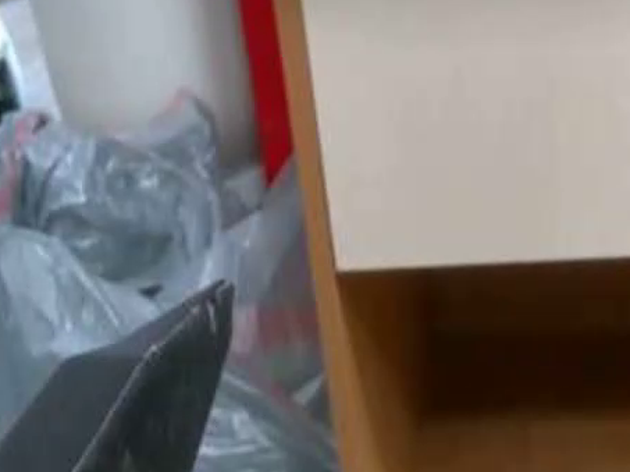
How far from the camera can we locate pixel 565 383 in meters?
0.592

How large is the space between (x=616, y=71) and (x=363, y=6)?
114mm

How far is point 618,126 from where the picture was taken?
293mm

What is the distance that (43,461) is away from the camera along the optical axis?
0.293ft

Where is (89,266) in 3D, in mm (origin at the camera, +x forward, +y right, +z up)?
(719, -214, -24)

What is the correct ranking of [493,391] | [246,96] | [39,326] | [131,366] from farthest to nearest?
[246,96]
[493,391]
[39,326]
[131,366]

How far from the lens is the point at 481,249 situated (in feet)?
1.099

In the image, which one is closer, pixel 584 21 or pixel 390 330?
pixel 584 21

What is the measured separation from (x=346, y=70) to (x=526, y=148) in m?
0.087

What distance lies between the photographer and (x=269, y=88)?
0.839 meters

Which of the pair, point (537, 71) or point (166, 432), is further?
point (537, 71)

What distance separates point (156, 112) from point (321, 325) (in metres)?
0.642

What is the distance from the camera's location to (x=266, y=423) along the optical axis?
463mm

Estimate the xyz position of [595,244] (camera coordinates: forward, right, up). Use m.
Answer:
(0.318, 0.138, -0.003)

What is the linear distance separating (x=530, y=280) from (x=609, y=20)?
40.0 centimetres

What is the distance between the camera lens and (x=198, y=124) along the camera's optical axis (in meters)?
0.868

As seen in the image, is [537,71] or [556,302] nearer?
[537,71]

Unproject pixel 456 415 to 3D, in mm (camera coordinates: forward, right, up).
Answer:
(592, 127, -120)

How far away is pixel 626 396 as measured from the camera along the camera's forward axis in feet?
1.842

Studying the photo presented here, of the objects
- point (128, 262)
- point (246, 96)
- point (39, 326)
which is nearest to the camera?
point (39, 326)

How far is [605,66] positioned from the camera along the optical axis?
0.938 feet

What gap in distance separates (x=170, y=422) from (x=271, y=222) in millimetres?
510

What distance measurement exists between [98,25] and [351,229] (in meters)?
0.695
